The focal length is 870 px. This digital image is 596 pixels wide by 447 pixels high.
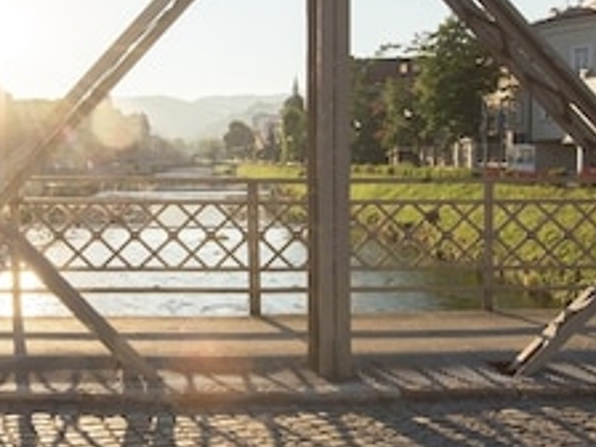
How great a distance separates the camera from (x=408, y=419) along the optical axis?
5042mm

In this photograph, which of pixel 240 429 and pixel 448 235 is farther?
pixel 448 235

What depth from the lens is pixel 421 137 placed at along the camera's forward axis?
209 feet

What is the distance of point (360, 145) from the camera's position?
7533cm

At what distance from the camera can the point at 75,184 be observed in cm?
861

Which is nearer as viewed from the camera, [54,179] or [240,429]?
[240,429]

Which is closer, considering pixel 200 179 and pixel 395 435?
pixel 395 435

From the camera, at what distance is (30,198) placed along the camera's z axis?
8.05 m

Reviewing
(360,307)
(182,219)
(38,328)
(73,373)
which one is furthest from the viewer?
(360,307)

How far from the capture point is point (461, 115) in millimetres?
54726

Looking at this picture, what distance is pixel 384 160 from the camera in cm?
7855

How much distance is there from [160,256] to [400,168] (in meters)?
49.4

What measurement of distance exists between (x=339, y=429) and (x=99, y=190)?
5.48m

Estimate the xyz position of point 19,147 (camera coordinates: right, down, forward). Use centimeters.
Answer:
(-158, -43, 479)

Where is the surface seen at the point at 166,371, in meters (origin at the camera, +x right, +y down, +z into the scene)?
(-0.85, 0.95, 5.59)

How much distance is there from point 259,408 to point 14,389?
1.45 metres

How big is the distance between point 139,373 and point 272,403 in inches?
32.5

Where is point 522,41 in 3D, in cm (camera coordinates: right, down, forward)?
(129, -109, 562)

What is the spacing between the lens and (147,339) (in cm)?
662

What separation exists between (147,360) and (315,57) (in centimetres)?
225

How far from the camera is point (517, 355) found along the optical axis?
20.9ft

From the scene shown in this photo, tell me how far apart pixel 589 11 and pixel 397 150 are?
18.2 m

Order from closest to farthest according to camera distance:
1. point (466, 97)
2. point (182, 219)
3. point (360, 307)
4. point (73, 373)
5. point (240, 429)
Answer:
point (240, 429), point (73, 373), point (182, 219), point (360, 307), point (466, 97)
